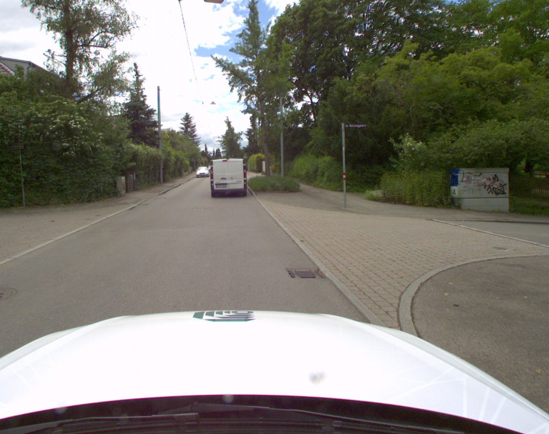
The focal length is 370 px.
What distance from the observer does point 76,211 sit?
44.5 ft

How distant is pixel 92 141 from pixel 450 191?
50.0ft

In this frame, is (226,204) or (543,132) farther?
(543,132)

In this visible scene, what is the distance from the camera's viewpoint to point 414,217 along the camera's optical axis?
1339 centimetres

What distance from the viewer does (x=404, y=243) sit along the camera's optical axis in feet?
27.7

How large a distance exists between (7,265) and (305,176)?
76.7 ft

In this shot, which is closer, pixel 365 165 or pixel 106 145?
pixel 106 145

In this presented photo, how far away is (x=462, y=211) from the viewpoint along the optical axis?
48.5 feet

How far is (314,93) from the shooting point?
34.9 m

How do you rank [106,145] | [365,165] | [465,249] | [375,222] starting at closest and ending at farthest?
[465,249]
[375,222]
[106,145]
[365,165]

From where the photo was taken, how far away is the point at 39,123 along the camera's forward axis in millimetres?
13272

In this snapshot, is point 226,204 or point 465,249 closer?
point 465,249

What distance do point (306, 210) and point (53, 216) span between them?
9.08m

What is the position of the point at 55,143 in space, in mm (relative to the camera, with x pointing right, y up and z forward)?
(-9087, 2947, 13891)

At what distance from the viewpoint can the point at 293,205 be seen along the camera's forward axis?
1518 centimetres

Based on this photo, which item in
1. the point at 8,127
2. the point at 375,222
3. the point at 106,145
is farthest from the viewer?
the point at 106,145

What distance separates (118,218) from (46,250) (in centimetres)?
473

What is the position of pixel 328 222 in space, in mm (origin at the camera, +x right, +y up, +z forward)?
(1450, -104, 11038)

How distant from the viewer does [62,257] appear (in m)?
6.41

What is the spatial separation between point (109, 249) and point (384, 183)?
40.6 ft

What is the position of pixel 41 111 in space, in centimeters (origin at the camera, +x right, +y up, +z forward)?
(-982, 431, 1384)

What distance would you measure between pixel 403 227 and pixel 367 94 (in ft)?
36.1

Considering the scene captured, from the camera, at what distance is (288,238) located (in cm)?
830
